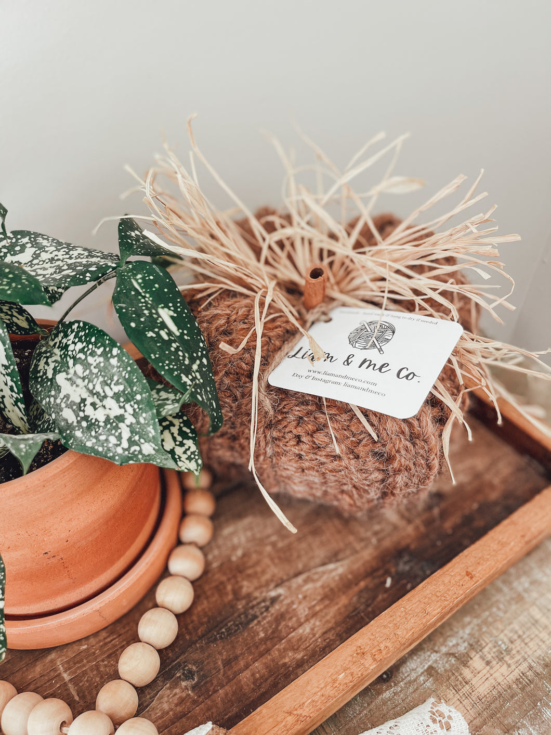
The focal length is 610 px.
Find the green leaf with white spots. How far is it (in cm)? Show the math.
Location: (167, 332)
Opposite edges: (126, 265), (221, 425)
Apparent size = √((221 - 126)² + (425 - 265)²) = 186 px
Actual size ≈ 7.7 cm
Depth = focal length · actual size / apparent size = 610 · 7.7 / 186 = 25.3 cm
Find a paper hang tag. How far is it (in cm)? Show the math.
Location: (371, 359)
Opposite edges: (271, 373), (451, 349)
Apparent size = √((451 - 271)² + (373 - 349)²) = 182 px
Actual size ≈ 8.7 cm
Depth = focal length · actual size / apparent size = 610 · 8.7 / 182 = 29.2 cm
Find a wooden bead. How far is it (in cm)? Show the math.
Location: (117, 700)
Opposite edges: (111, 681), (124, 720)
Apparent size = √((124 - 111)² + (720 - 681)²) = 41 px
Actual size ≈ 1.9 cm
Depth = focal length · actual size / apparent size = 610 · 1.9 / 41 = 28.3 cm
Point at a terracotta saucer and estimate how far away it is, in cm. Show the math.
Location: (115, 593)
Opposite edges: (9, 647), (181, 517)
Apparent size = √((181 - 9)² + (647 - 517)²) = 216 px
Actual size ≈ 10.9 cm
Depth = focal length · actual size / apparent size = 610 · 10.9 / 216 = 30.8 cm
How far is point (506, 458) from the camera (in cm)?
39.9
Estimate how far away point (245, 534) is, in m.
0.362
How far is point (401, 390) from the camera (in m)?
0.275
